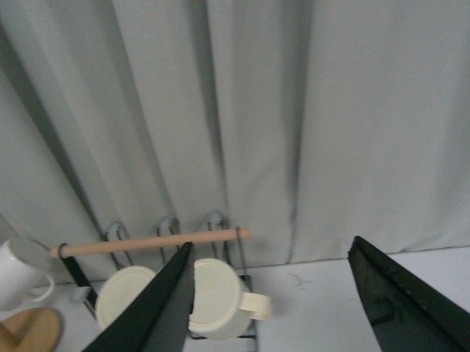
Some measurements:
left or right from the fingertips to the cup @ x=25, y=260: left
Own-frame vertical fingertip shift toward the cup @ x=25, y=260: down
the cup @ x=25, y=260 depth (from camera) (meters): 0.376
